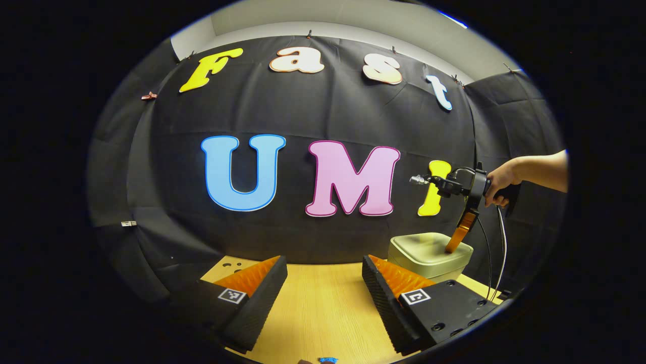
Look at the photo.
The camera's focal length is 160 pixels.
farther from lens, the spot at <264, 257> or the pale green garbage bin at <429, 251>: The spot at <264, 257>.
farthest of the spot at <421, 106> and the spot at <233, 90>: The spot at <421, 106>.
measured distance the spot at <276, 117> to the pale green garbage bin at <429, 251>: 668 mm.
